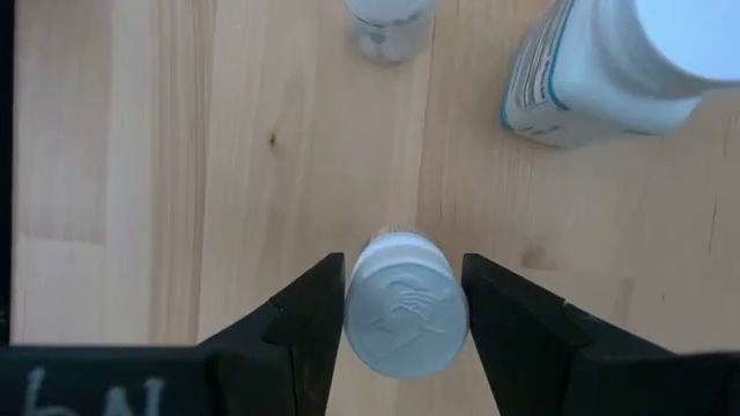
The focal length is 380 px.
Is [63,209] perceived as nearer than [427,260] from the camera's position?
No

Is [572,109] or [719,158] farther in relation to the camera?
[719,158]

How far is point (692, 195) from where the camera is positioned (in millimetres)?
155

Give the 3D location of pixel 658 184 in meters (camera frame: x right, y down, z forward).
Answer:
(0.121, -0.009, 0.155)

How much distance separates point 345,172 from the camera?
0.162 meters

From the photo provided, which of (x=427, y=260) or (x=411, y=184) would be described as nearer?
(x=427, y=260)

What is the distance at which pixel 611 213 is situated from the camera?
0.514ft

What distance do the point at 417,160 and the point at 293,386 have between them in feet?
0.377

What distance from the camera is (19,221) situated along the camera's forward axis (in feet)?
0.563

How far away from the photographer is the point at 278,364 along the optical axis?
0.054 metres

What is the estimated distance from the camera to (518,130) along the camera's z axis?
149mm

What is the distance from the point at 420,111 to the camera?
0.519 ft

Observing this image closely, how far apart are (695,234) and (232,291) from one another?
0.657 ft

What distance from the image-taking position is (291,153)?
0.532 feet

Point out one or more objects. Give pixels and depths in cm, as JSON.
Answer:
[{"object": "white-capped bottle", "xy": [404, 306], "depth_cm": 9.2}]

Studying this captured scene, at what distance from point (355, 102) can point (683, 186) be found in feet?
0.465

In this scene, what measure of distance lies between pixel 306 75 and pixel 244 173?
0.050 meters

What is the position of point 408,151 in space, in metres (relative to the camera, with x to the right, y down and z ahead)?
(0.017, -0.023, 0.160)
